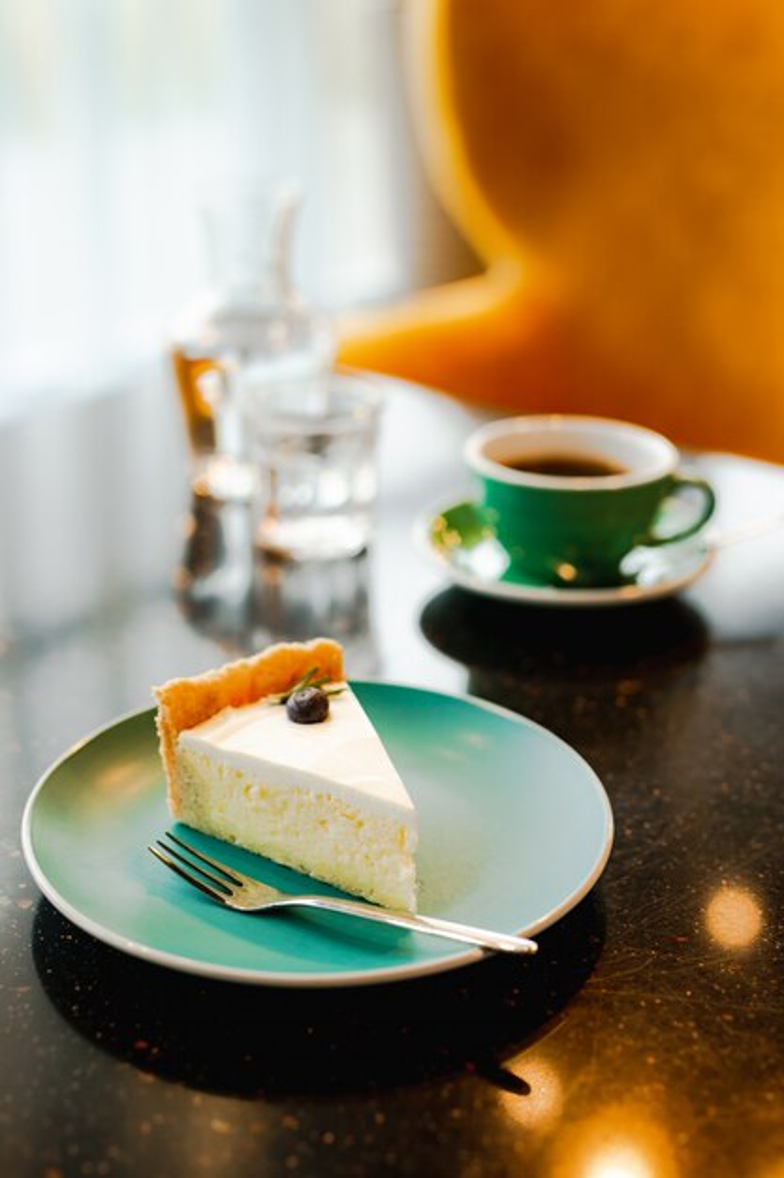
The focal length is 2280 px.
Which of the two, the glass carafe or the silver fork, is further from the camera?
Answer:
glass carafe
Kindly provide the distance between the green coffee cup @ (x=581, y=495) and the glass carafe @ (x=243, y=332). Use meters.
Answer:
0.242
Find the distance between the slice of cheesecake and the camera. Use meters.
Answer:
0.836
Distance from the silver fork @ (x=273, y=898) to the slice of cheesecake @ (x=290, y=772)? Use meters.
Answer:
0.053
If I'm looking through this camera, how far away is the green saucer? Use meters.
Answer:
1.096
